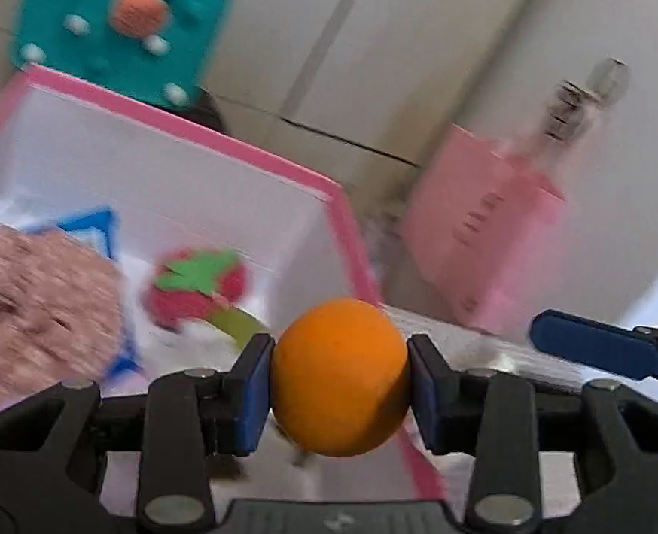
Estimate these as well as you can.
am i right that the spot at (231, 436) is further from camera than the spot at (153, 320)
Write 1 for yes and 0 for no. 0
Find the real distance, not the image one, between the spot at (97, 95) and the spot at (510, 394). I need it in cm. 27.4 centimeters.
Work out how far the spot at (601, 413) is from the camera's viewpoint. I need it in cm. 8.6 centimeters.
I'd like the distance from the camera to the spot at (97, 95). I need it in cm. 28.4 centimeters.
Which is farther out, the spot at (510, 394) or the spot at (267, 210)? The spot at (267, 210).
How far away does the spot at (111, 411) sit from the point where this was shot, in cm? 9.6 centimeters.
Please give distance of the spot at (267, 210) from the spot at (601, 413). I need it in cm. 28.5 centimeters.
